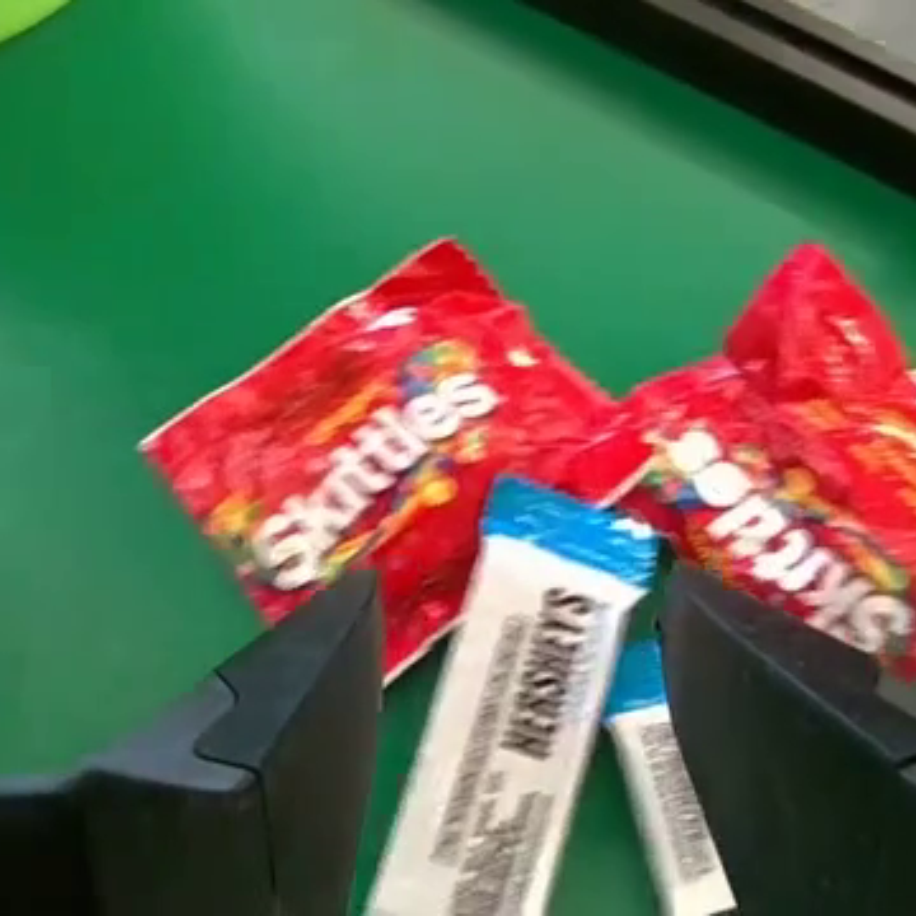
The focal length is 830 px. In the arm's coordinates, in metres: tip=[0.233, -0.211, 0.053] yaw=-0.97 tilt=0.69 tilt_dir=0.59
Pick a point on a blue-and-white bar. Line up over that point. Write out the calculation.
Blue-and-white bar: at (520, 667)
Going straight down, the gripper lands at: (510, 642)
Gap right in the picture ≈ 0.001 m
Gap up in the picture ≈ -0.003 m
Picture right, in the arm's axes = (cos(yaw), sin(yaw)) = (cos(-0.97), sin(-0.97)) = (0.565, -0.825)
Picture up, in the arm's axes = (-sin(yaw), cos(yaw)) = (0.825, 0.565)
Move = gap right * picture right + gap up * picture up = 0.001 * (0.565, -0.825) + (-0.003) * (0.825, 0.565) = (-0.002, -0.003) m
New position = tip + move = (0.233, -0.211) + (-0.002, -0.003) = (0.231, -0.214) m
Distance to move = sqrt((-0.002)^2 + (-0.003)^2) = 0.004 m
Lined up before the move (within 0.02 m)? 0.004 < 0.02, so yes
